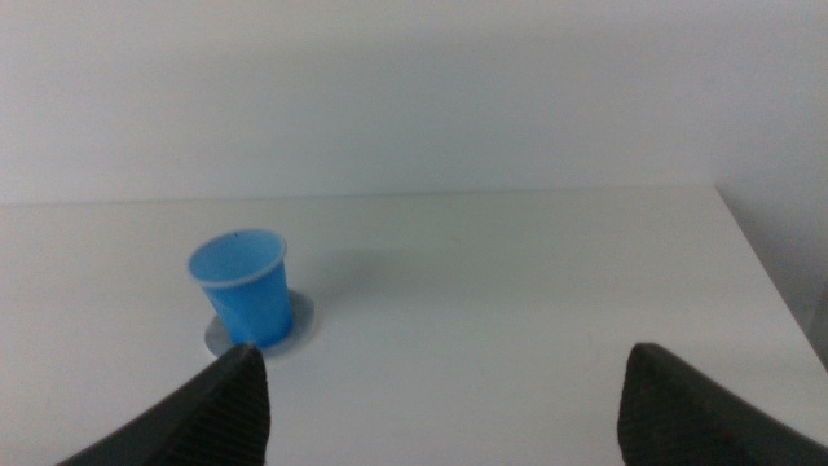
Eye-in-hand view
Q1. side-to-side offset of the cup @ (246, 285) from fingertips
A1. Left: 4.7 inches

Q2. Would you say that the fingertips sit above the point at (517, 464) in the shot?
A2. Yes

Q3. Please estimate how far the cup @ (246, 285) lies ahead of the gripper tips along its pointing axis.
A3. 10.3 inches

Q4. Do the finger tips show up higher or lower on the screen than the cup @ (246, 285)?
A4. Lower

